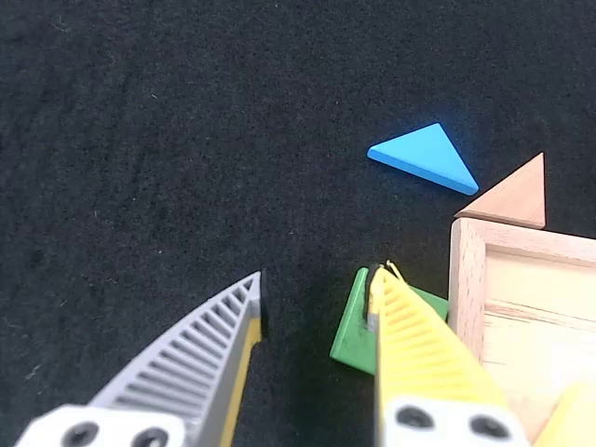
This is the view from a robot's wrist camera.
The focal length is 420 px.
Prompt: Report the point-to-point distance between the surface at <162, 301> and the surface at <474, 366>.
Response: 0.107 m

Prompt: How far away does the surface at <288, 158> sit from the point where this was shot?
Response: 0.176 m

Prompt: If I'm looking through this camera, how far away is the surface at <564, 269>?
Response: 0.170 m

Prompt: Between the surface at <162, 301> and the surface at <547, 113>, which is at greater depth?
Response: The surface at <547, 113>

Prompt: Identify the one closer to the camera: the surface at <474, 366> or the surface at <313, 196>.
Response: The surface at <474, 366>

